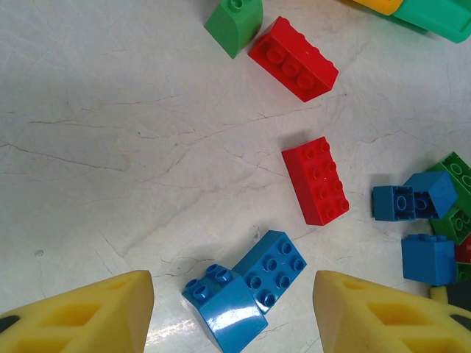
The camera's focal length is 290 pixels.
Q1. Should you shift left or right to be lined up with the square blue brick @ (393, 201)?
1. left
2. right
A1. 2. right

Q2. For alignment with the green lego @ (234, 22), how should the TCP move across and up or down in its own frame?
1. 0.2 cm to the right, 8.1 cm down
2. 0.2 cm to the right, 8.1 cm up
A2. 2. 0.2 cm to the right, 8.1 cm up

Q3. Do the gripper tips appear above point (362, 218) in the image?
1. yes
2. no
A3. 2. no

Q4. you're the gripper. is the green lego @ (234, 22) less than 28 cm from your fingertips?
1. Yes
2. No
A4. 1. Yes

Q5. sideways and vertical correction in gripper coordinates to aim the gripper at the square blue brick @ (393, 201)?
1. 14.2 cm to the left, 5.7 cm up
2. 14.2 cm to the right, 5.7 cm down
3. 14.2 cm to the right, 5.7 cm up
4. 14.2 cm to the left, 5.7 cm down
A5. 2. 14.2 cm to the right, 5.7 cm down

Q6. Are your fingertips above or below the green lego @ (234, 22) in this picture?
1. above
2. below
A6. 2. below

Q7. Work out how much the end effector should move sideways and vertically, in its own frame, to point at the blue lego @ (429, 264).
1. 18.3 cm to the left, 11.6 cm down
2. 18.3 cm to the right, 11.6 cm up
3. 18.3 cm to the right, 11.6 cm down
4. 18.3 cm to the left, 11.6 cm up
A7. 3. 18.3 cm to the right, 11.6 cm down

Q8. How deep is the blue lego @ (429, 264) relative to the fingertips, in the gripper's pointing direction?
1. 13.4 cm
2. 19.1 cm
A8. 1. 13.4 cm

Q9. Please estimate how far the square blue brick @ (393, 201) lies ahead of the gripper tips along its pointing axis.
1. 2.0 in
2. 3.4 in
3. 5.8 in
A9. 3. 5.8 in

